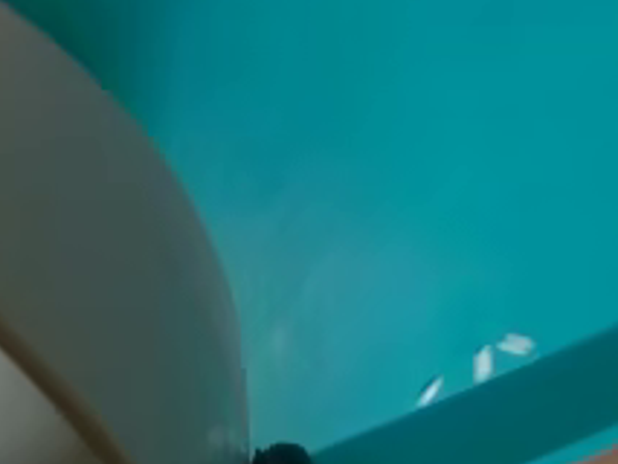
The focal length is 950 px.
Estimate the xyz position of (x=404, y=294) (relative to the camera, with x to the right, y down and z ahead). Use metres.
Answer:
(0.018, 0.011, 0.179)

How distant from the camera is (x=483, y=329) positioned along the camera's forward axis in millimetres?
186

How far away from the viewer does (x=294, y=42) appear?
15.6cm

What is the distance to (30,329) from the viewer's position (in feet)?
0.208

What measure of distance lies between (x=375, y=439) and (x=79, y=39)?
9.5 centimetres

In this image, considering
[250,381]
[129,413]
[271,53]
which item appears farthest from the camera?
[250,381]

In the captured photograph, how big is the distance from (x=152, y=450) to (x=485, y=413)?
0.419 feet

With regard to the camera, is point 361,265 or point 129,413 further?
point 361,265

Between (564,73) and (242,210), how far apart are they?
63 millimetres

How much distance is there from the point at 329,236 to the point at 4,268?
4.26 inches

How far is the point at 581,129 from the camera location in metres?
0.177

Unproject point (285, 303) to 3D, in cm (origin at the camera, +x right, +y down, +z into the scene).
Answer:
(-0.4, 1.3, 17.3)

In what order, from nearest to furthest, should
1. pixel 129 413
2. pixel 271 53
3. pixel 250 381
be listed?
pixel 129 413, pixel 271 53, pixel 250 381

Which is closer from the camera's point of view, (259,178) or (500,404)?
(259,178)

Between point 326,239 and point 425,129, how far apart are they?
2.6 cm

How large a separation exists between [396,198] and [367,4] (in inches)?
1.40

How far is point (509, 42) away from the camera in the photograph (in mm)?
167

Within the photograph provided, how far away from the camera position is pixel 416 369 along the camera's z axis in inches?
7.31

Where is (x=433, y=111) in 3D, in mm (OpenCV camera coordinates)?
(22, -22, 168)

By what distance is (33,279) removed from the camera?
0.068 metres

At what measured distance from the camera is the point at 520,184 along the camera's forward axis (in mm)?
177

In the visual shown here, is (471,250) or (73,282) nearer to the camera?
(73,282)

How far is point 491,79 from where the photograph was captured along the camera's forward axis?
16.8 centimetres
